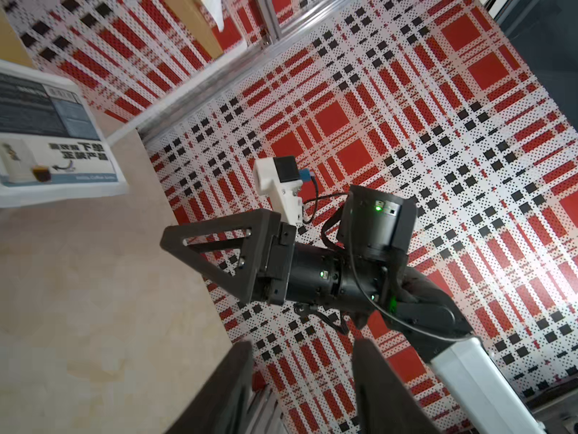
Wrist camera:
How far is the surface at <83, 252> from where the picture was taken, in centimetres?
38.3 cm.
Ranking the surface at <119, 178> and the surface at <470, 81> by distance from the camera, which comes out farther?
The surface at <470, 81>.
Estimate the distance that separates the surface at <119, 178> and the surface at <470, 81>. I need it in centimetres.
73.8 cm.
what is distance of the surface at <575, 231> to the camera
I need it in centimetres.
50.6 cm.
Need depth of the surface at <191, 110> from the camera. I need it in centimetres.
70.9 cm.
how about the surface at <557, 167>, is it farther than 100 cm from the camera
No.
